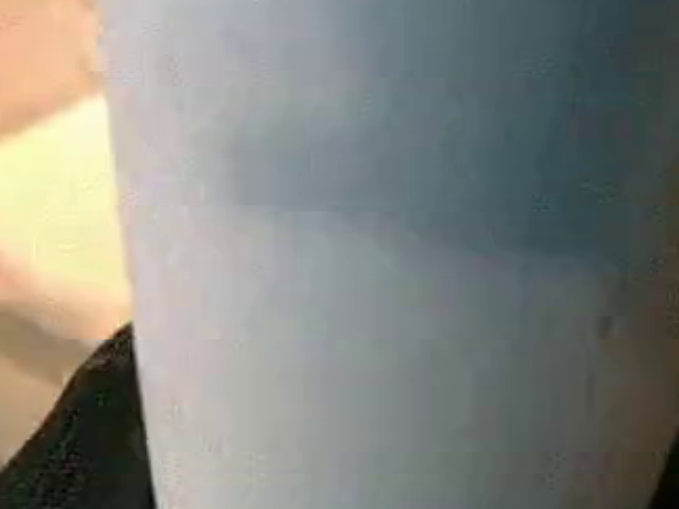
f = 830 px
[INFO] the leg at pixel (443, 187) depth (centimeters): 5
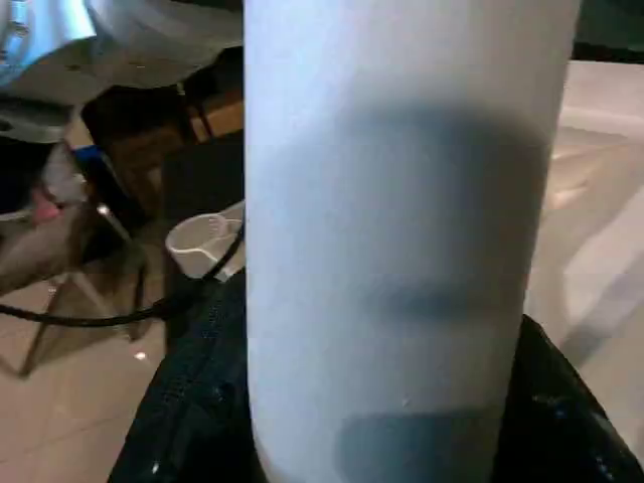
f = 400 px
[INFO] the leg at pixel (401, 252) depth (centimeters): 5
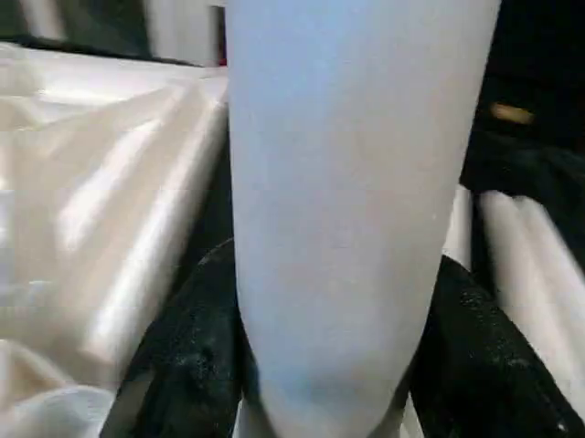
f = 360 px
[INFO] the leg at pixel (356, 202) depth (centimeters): 6
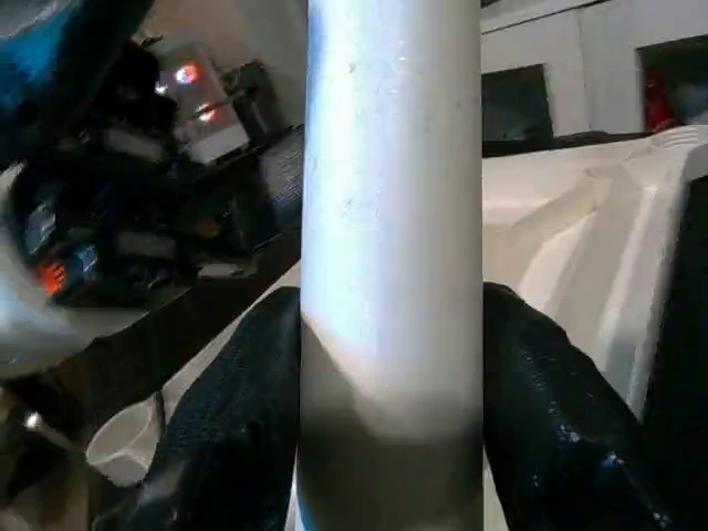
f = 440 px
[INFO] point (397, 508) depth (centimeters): 8
